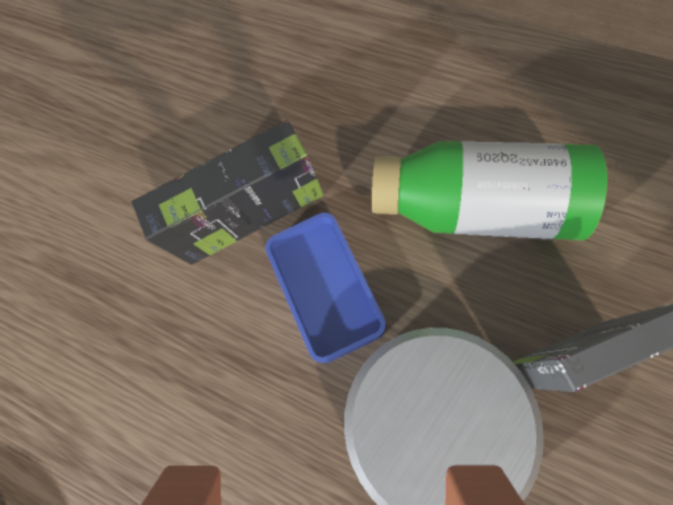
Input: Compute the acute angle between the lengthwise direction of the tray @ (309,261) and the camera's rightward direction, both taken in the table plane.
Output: 65°
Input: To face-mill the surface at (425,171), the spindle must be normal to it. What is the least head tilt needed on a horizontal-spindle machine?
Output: 63°
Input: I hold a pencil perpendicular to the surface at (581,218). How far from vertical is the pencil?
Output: 55°
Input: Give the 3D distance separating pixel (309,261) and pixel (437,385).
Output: 10 centimetres
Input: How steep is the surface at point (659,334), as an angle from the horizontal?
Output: 0°
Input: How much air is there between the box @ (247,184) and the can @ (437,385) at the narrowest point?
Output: 9 centimetres
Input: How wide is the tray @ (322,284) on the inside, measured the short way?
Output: 4 centimetres
